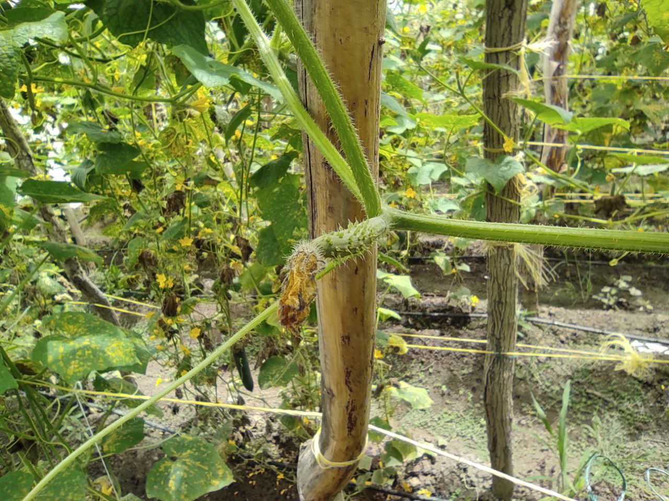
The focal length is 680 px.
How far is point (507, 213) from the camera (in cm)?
106.1
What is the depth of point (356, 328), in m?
0.632
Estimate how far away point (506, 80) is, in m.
0.989
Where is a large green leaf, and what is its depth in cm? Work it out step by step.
Pixel: (219, 71)
Opposite edges: (172, 50), (281, 97)
Span in the image = √((281 - 172)² + (97 - 50)²) = 119 px
Real span ≈ 11.9 cm
Depth = focal length × real span / span in the image = 680 × 11.9 / 119 = 68.0 cm
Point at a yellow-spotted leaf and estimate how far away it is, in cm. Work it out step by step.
Pixel: (83, 346)
Opposite edges: (36, 343), (136, 350)
Span in the image = √((136 - 36)² + (350 - 343)²) = 100 px
Real span ≈ 11.7 cm
Depth = focal length × real span / span in the image = 680 × 11.7 / 100 = 79.6 cm
